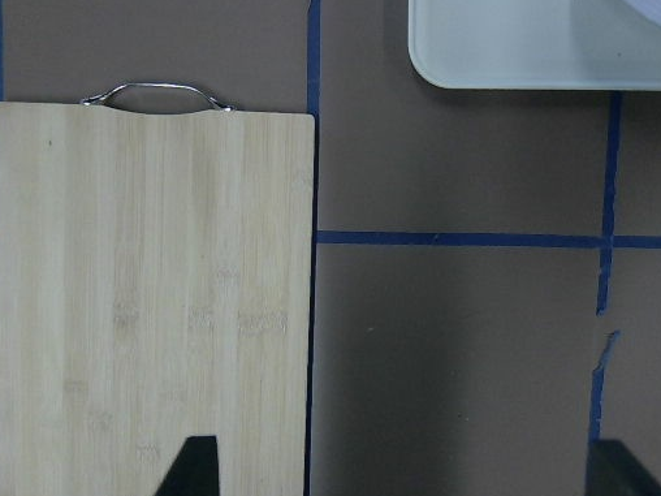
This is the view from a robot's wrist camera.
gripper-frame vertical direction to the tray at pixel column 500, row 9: Up
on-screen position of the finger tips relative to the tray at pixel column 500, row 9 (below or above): Below
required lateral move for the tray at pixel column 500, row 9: Right
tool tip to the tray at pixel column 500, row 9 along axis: 335 millimetres
